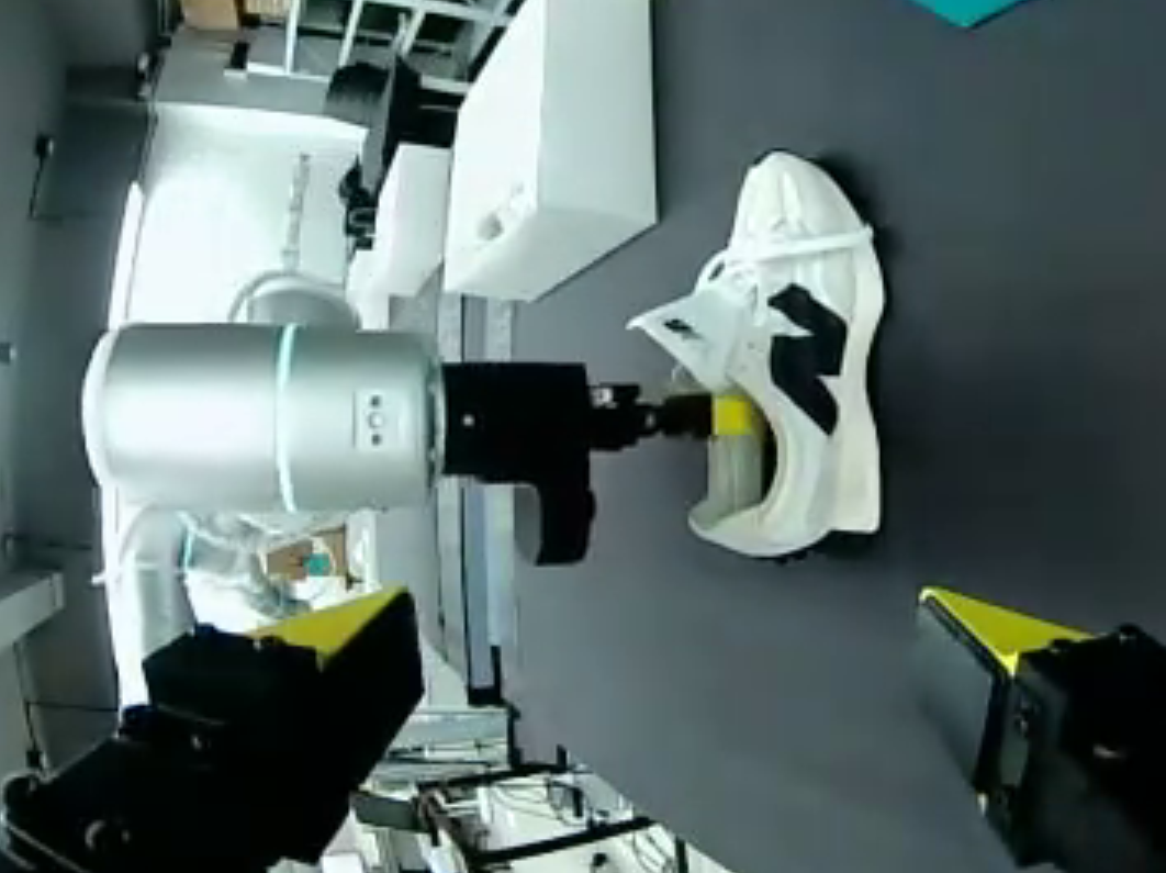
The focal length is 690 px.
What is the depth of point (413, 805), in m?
1.976
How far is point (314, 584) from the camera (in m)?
3.951
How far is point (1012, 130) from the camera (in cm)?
37.0
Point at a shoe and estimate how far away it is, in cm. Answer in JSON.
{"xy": [775, 321], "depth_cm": 44.4}
